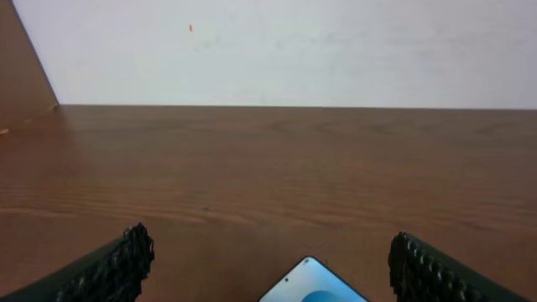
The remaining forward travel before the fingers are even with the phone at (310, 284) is 97mm.
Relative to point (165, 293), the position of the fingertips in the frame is higher.
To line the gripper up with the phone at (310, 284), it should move 37mm right and 144mm down.
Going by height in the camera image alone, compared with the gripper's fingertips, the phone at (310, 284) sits lower.
